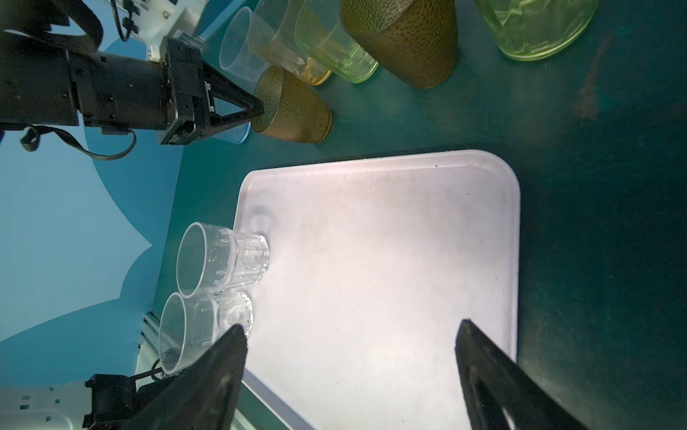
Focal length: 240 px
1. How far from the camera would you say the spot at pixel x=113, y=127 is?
Depth: 8in.
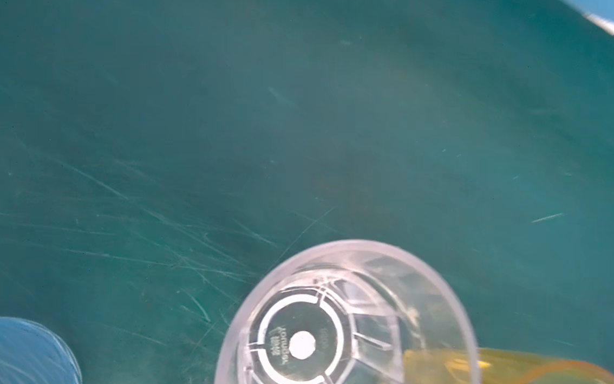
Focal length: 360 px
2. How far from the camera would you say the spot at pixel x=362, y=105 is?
Depth: 9in.
